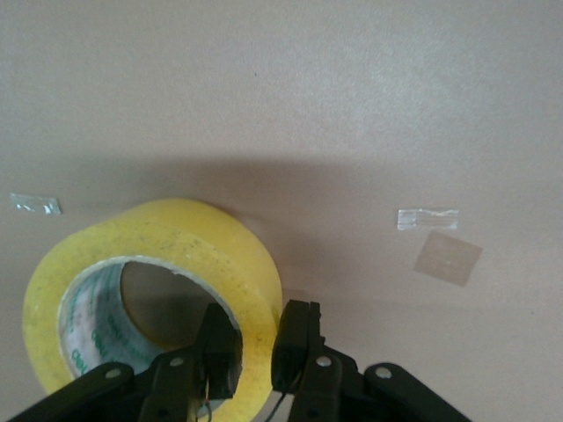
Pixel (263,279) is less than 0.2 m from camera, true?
yes
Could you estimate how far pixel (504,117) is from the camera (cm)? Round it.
about 16 cm
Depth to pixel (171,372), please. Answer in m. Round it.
about 0.10 m
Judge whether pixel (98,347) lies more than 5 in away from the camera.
yes
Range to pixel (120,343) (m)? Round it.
about 0.18 m
